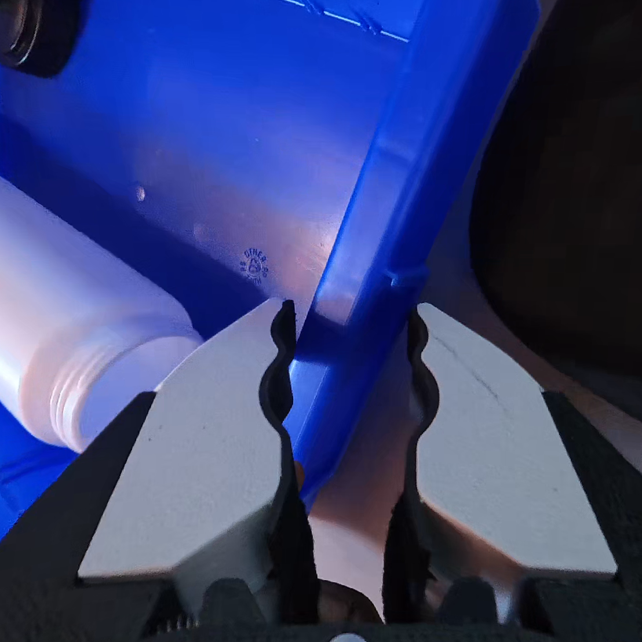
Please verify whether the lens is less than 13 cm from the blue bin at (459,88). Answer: yes
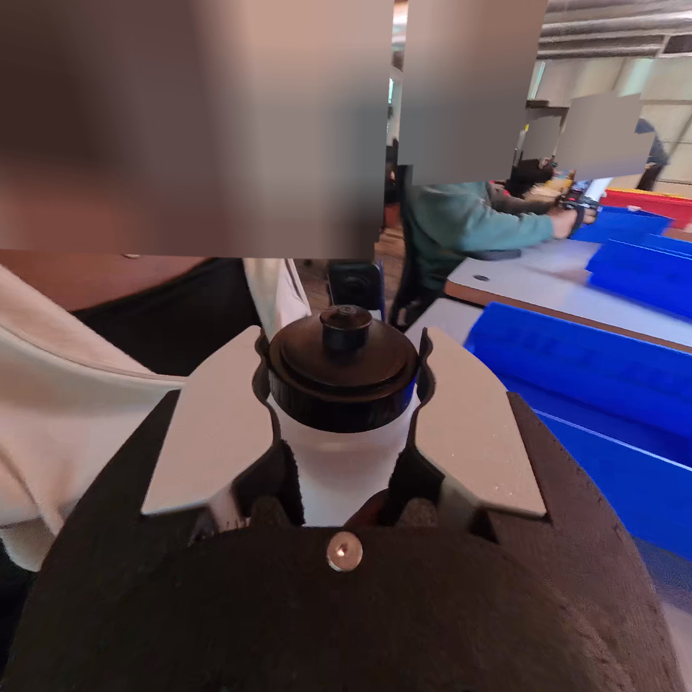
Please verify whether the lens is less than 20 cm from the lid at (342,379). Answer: yes
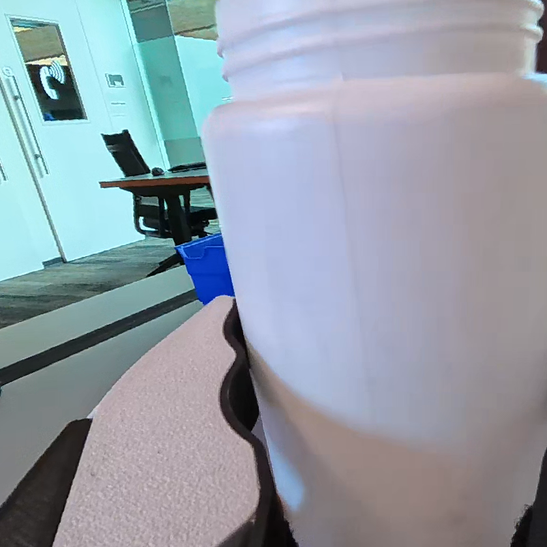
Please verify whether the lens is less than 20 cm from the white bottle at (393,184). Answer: yes
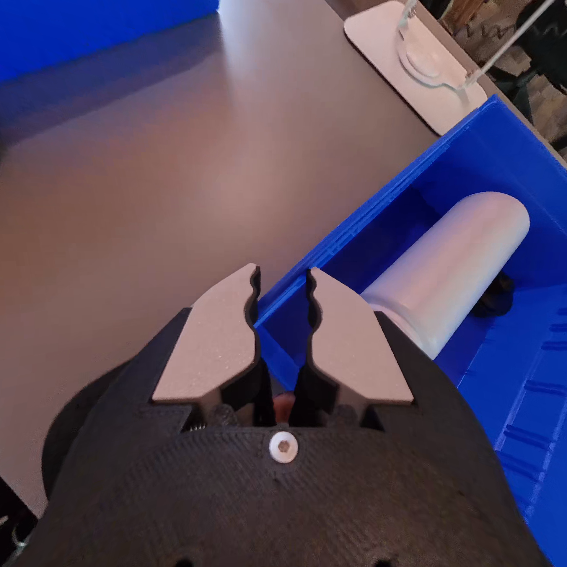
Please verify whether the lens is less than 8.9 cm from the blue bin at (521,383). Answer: no
